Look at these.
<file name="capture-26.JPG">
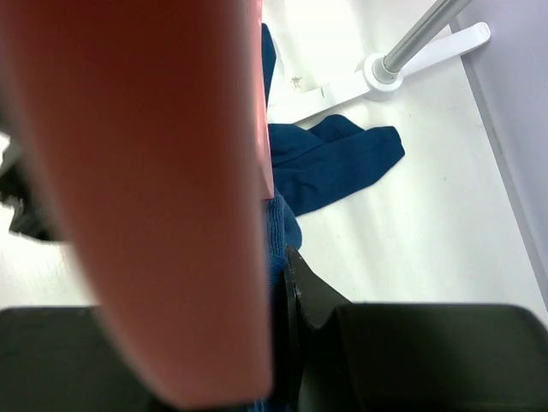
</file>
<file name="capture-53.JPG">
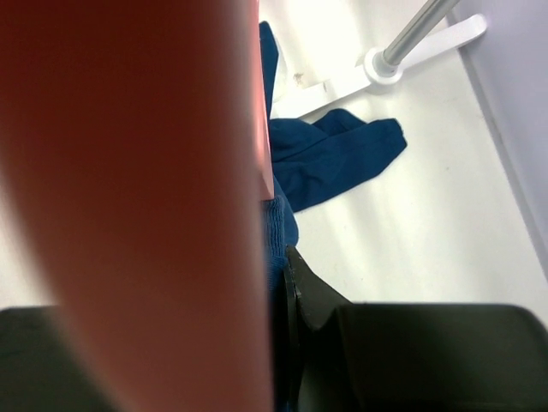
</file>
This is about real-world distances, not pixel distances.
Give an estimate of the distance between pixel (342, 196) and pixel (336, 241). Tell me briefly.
Looks like 0.058 m.
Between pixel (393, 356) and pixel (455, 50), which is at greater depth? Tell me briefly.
Pixel (455, 50), I'd say.
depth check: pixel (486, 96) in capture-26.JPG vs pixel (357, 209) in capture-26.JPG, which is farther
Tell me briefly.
It would be pixel (486, 96) in capture-26.JPG.
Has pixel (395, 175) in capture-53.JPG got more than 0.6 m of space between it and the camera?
no
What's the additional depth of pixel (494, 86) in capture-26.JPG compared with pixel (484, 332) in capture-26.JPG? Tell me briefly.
0.456 m, approximately.
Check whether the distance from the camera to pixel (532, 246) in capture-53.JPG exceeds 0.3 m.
yes
